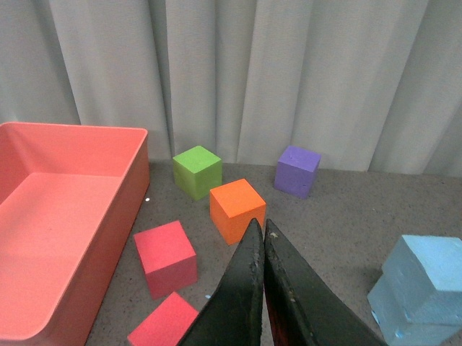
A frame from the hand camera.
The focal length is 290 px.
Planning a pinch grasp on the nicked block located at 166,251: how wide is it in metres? 0.058
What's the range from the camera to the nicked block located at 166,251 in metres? 0.327
